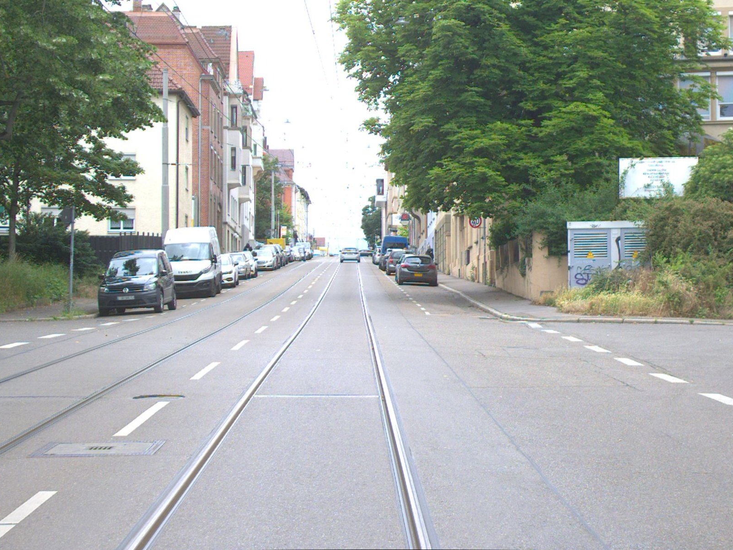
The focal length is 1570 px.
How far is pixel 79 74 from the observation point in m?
36.7

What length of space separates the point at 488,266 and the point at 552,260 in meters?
23.0

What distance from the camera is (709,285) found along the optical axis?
133 feet

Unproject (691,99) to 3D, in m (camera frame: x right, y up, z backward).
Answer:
(11.00, 5.91, -52.95)

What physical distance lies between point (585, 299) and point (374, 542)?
3480cm

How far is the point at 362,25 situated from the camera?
55.5 m

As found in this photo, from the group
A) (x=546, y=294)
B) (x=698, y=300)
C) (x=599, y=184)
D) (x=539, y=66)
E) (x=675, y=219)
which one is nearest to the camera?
(x=698, y=300)

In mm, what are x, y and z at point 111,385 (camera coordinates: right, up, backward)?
(-2958, -1271, -18203)

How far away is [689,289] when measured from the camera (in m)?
40.2

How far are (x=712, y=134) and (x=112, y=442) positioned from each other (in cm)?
4851

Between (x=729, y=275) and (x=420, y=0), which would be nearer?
(x=729, y=275)

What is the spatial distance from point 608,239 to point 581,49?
8.94 metres

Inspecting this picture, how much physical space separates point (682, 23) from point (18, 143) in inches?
886

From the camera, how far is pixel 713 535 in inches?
352

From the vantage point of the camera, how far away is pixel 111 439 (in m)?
13.0

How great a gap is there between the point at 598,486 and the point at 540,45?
4337 centimetres

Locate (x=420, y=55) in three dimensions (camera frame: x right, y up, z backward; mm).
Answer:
(1923, 7784, -56089)

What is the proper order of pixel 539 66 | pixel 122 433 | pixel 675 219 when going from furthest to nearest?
pixel 539 66, pixel 675 219, pixel 122 433

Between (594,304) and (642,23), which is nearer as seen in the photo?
(594,304)

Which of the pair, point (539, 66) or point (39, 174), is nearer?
point (39, 174)

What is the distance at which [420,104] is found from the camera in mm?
53507

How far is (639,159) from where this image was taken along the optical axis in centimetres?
4862

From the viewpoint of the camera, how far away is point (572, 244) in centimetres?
4865
